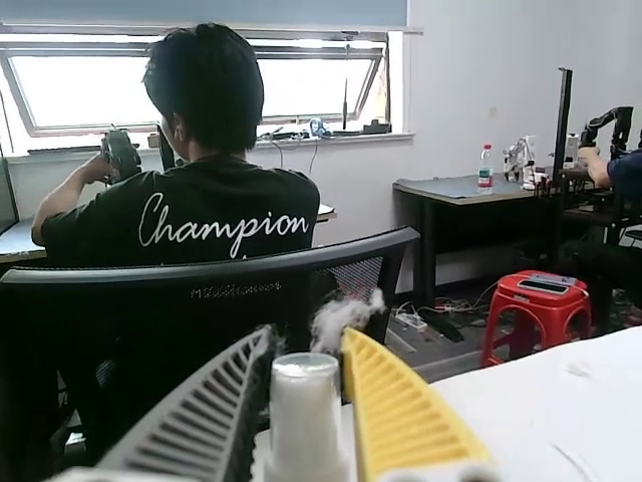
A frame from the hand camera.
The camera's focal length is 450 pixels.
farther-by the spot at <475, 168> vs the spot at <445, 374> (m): 0.6
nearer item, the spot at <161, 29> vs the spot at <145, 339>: spot at <145, 339>
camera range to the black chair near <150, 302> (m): 0.5
